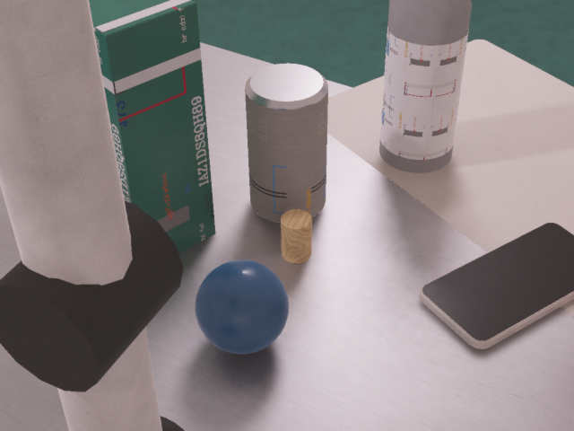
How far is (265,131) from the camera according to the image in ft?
2.244

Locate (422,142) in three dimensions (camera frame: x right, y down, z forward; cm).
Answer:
(12.1, -6.5, 77.5)

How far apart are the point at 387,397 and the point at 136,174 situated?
240 millimetres

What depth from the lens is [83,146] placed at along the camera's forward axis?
0.351 m

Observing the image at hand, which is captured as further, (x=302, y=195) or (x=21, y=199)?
(x=302, y=195)

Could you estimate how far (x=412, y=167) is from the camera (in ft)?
2.603

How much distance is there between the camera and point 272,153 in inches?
27.31

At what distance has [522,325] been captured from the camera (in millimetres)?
641

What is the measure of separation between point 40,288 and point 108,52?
9.28 inches

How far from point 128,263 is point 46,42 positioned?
0.124m

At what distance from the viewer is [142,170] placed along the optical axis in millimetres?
642

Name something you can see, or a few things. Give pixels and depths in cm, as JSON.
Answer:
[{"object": "phone", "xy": [506, 286], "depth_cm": 66.8}, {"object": "box", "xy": [158, 111], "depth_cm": 62.5}]

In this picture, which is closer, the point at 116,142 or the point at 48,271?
the point at 48,271

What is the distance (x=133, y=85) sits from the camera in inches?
23.56

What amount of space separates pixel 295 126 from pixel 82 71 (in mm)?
352

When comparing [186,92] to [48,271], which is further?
[186,92]

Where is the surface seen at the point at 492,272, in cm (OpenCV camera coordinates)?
(16.1, 4.5, 68.1)

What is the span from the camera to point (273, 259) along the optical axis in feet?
2.325
